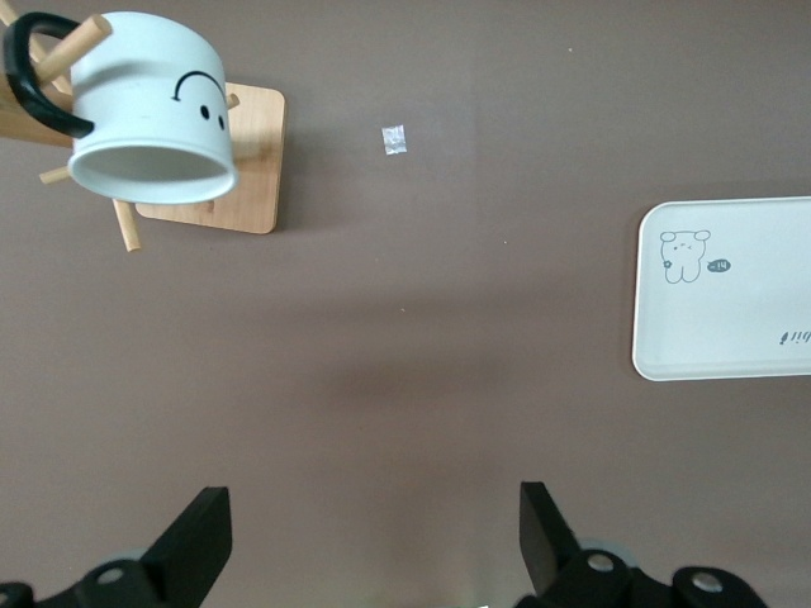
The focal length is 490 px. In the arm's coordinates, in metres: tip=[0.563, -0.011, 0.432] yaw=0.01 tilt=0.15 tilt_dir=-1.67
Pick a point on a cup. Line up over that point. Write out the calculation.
Cup: at (152, 108)
Where the gripper would land: (406, 277)
Error right in the picture: about -0.125 m
Error up in the picture: about 0.146 m
Picture right, in the arm's axes = (cos(yaw), sin(yaw)) = (cos(0.01), sin(0.01)) = (1.000, 0.010)
Picture up, in the arm's axes = (-sin(yaw), cos(yaw)) = (-0.010, 1.000)
Move = error right * picture right + error up * picture up = -0.125 * (1.000, 0.010) + 0.146 * (-0.010, 1.000) = (-0.126, 0.145) m
New position = tip + move = (0.563, -0.011) + (-0.126, 0.145) = (0.437, 0.134) m
Length of the move = sqrt((-0.126)^2 + 0.145^2) = 0.192 m
Lined up before the move (within 0.02 m)? 0.192 >= 0.02, so no
